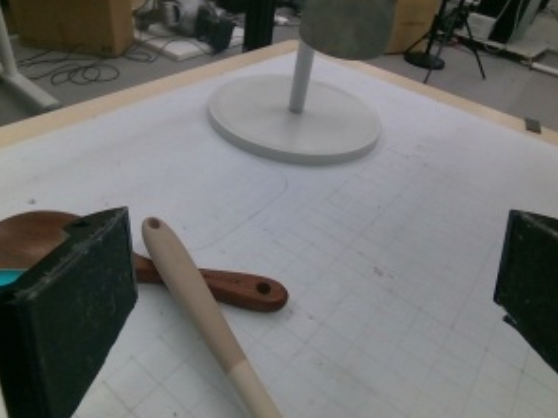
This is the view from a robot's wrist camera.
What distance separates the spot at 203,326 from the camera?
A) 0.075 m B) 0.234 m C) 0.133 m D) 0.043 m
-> B) 0.234 m
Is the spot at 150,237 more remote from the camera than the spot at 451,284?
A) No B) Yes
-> A) No
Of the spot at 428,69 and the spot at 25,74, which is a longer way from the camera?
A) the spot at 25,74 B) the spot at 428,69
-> B) the spot at 428,69
